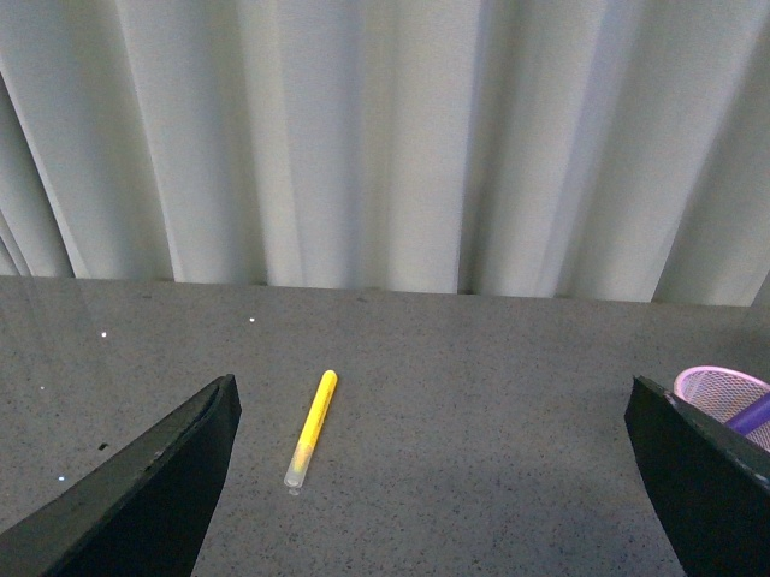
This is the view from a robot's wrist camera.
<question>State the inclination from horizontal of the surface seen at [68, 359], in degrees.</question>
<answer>0</answer>
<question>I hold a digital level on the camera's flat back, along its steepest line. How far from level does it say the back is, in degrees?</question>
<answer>61</answer>
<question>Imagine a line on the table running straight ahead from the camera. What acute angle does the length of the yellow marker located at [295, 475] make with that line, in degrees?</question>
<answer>8</answer>
